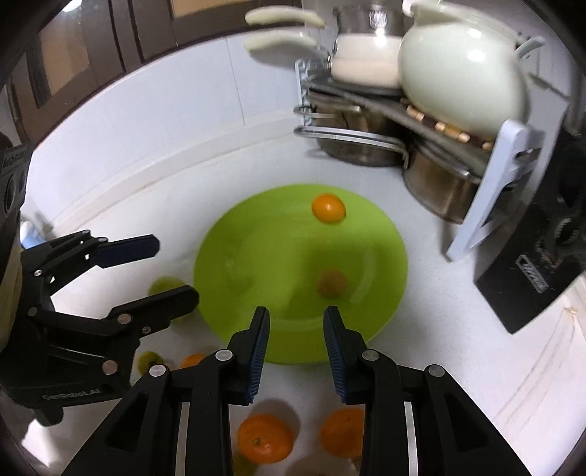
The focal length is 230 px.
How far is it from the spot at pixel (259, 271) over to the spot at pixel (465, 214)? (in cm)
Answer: 26.8 centimeters
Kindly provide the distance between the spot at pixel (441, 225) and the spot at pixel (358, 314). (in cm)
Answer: 17.8 centimeters
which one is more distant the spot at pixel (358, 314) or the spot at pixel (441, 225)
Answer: the spot at pixel (441, 225)
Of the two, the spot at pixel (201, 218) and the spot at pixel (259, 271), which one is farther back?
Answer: the spot at pixel (201, 218)
